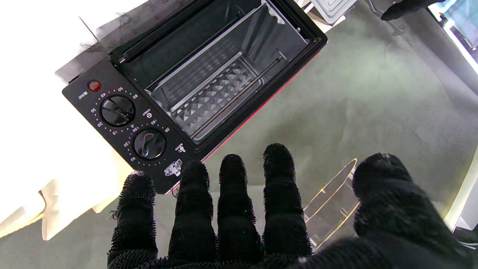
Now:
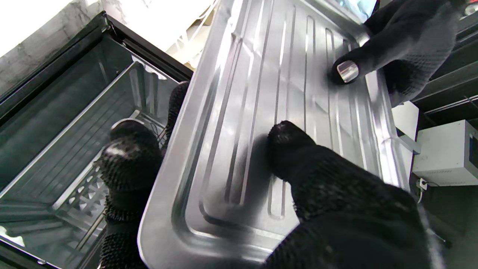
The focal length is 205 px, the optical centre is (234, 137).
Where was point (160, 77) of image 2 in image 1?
[278, 21]
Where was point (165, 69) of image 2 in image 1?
[288, 14]
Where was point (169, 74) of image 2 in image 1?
[289, 19]
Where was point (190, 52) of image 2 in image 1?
hidden
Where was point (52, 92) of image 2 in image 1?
[199, 17]
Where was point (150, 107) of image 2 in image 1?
[253, 50]
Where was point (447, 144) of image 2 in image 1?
out of view
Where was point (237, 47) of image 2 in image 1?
out of view
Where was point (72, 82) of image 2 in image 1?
[210, 13]
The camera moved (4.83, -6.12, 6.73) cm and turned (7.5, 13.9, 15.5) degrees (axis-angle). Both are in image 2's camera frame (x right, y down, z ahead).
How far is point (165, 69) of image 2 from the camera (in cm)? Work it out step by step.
Match in image 1: (288, 14)
Lens distortion: small
With the camera's turn undone = (288, 14) rotated by (-7.5, -13.9, -15.5) degrees = (207, 47)
Shift in x = 207 - 165 = 42 px
Pixels from centre = 207 - 234 = -27 px
Depth = (focal length * move right - pixels from centre * move ahead) / shift = (205 * 4.83 - (-27) * 6.73) / 42 = (990.15 - (-181.71)) / 42 = 1171.86 / 42 = 27.9 cm
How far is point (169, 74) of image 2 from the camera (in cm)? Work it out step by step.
Match in image 1: (289, 19)
Lens distortion: small
With the camera's turn undone = (289, 19) rotated by (-7.5, -13.9, -15.5) degrees = (210, 51)
Shift in x = 210 - 169 = 41 px
Pixels from centre = 210 - 234 = -24 px
Depth = (focal length * move right - pixels from centre * move ahead) / shift = (205 * 4.83 - (-24) * 6.73) / 41 = (990.15 - (-161.52)) / 41 = 1151.67 / 41 = 28.1 cm
